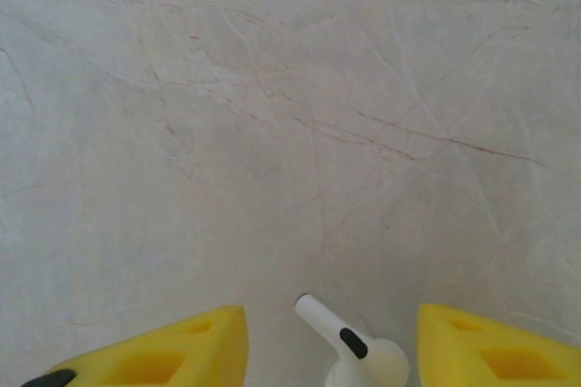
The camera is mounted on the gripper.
What horizontal-and-vertical displacement aligns the gripper with the white earbud?

right by 1.0 centimetres, then down by 1.4 centimetres

